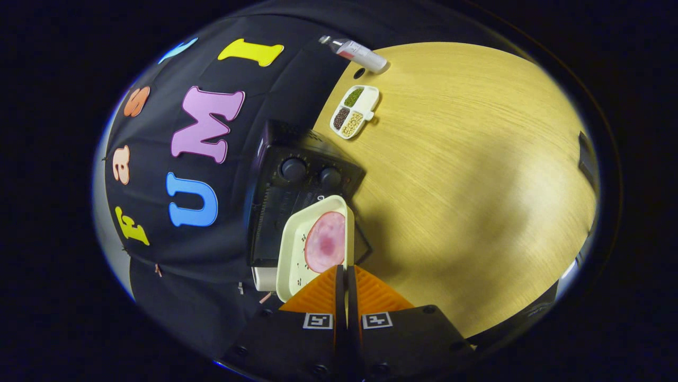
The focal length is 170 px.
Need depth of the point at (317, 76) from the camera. Approx. 58.3 cm
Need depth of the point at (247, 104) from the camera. Approx. 53.6 cm
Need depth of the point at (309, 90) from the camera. Approx. 61.4 cm
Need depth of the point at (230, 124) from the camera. Approx. 55.2 cm
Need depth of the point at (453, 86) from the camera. Approx. 18.0 cm
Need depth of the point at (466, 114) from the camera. Approx. 17.1 cm
